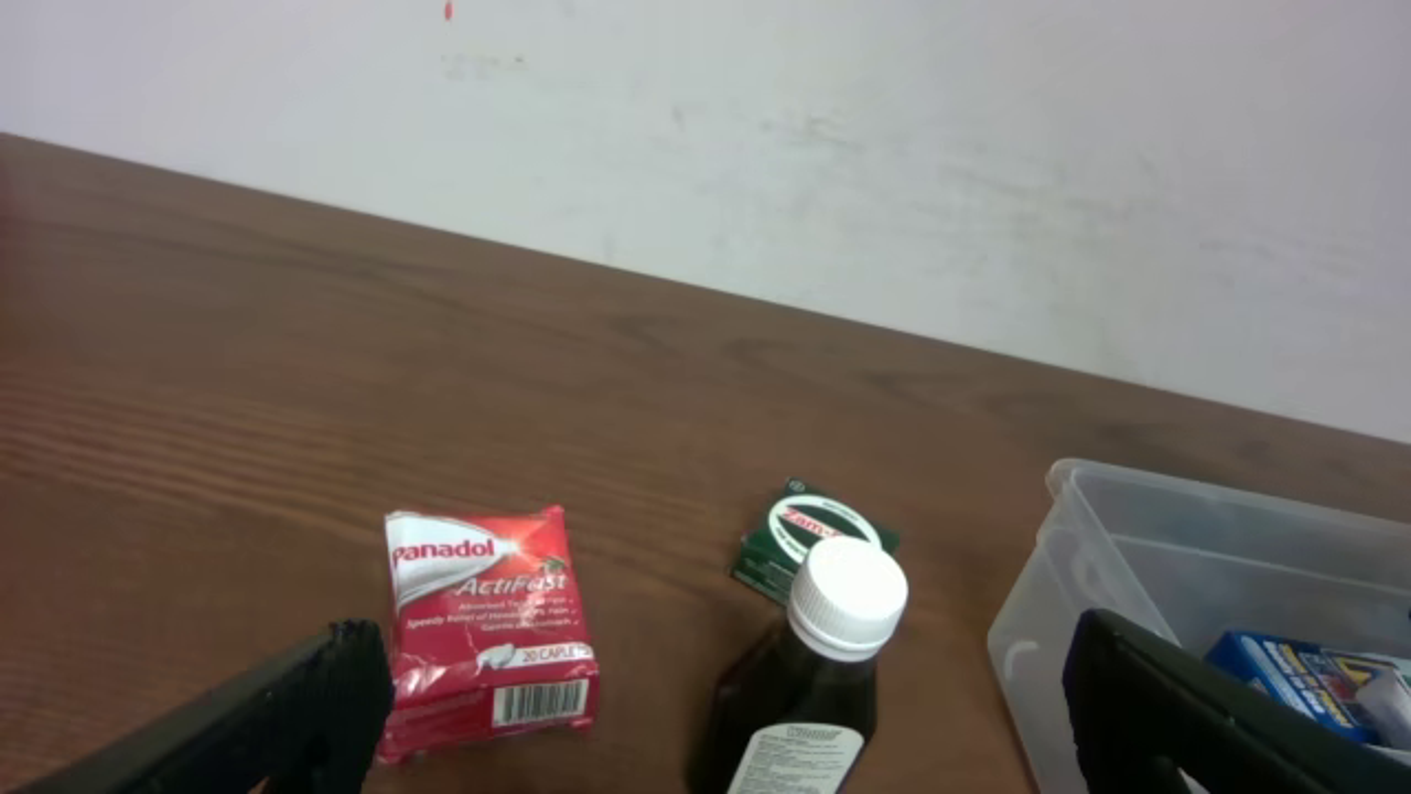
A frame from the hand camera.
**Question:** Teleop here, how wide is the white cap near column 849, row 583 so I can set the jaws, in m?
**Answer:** Around 0.028 meters across.

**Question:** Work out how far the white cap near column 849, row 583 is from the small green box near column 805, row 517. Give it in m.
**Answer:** About 0.154 meters.

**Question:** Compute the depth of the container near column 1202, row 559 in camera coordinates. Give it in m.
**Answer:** Roughly 0.313 meters.

